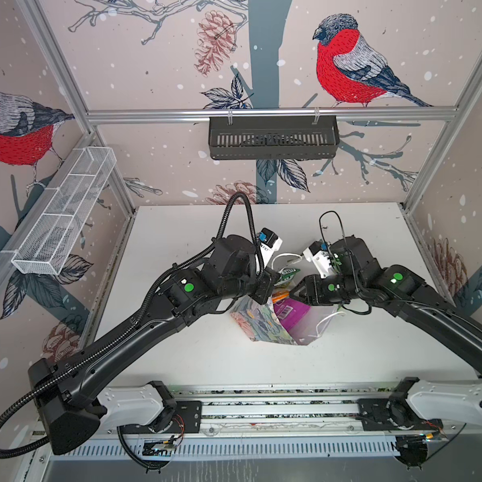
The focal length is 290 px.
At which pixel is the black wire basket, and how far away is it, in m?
(237, 140), 0.952 m
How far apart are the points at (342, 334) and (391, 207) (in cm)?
62.2
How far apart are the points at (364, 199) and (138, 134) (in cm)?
92.6
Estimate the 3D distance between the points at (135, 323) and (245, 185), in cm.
84.5
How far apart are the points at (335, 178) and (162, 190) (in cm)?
71.1
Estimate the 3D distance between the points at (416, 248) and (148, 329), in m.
1.018
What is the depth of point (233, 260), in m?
0.501
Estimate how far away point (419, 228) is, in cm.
121.6
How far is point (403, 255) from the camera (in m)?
1.074
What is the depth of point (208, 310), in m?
0.495
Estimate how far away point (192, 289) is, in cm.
47.8
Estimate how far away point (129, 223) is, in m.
1.259
